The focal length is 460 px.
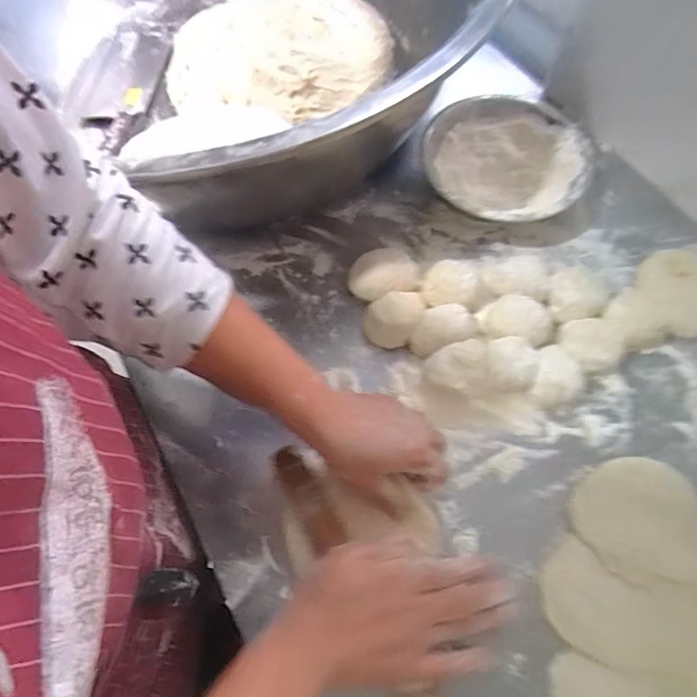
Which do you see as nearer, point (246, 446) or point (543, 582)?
point (543, 582)

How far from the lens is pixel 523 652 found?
35.0 cm

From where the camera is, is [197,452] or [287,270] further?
[287,270]

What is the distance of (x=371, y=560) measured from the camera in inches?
12.92

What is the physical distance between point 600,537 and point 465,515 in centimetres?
10.7

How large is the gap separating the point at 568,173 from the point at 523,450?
0.29 meters

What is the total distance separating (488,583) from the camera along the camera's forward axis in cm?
33.8

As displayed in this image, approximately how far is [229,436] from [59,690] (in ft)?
0.90

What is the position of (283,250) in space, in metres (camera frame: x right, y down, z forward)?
(-0.072, -0.107, 0.503)

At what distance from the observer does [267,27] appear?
1.945 ft

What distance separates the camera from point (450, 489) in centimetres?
40.2

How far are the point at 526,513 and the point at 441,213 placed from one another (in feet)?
1.04

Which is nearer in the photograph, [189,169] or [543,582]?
[189,169]

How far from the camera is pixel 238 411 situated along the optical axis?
42.9 cm

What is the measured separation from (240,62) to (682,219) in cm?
54.1

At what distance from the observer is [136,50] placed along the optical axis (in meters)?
0.64

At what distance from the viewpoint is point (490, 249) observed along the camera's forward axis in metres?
0.49

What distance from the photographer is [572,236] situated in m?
0.50

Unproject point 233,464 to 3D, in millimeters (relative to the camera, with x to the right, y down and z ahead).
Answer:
(-105, 105, 416)

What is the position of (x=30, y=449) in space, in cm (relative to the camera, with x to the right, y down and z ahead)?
(-11.1, 3.5, 16.0)

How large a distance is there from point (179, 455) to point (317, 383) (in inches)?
6.97

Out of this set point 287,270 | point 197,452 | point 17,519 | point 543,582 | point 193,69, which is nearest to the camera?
point 17,519

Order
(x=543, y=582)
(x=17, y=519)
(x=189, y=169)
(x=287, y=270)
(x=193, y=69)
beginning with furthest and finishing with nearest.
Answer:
(x=193, y=69) > (x=287, y=270) > (x=543, y=582) > (x=189, y=169) > (x=17, y=519)
